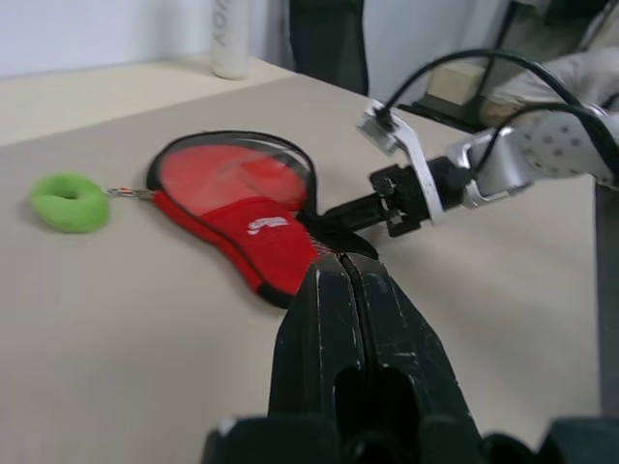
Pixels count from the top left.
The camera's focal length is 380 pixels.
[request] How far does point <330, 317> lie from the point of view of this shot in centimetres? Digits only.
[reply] 6.7
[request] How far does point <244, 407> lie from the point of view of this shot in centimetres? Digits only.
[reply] 22.4
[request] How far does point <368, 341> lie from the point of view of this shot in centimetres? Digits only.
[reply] 6.4
